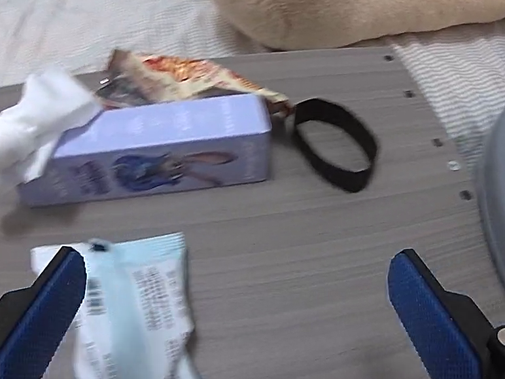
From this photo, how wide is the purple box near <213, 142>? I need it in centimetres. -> 5.1 centimetres
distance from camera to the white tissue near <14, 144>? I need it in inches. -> 7.0 inches
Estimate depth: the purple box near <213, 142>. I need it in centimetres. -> 20.8 centimetres
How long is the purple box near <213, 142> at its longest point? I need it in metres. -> 0.120 metres
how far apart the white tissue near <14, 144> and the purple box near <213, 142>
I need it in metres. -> 0.103 metres
